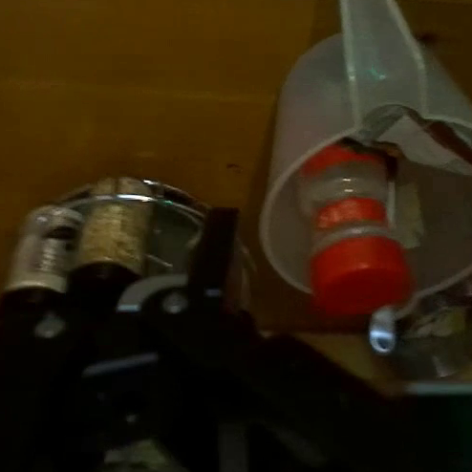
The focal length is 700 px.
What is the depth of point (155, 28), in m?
0.422
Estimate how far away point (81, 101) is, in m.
0.450
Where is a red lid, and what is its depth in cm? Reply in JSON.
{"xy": [360, 270], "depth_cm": 35.3}
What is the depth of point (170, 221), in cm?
49.4
